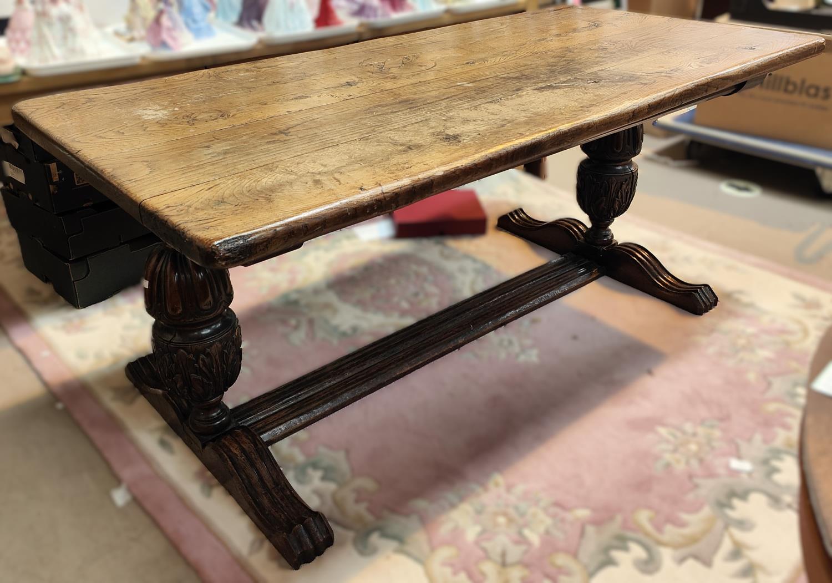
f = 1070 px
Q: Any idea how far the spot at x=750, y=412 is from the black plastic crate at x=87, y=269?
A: 1.90 m.
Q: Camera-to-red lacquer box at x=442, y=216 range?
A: 3.61 m.
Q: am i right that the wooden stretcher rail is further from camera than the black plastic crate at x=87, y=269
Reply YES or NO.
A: NO.
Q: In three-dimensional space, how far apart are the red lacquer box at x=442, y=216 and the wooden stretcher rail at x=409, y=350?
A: 0.99 m.
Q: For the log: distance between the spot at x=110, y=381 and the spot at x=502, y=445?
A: 1.08 m.
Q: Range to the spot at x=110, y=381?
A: 2.90 m.
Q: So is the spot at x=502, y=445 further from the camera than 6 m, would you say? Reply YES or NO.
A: NO.
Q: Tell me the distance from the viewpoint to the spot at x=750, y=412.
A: 2.75 m.
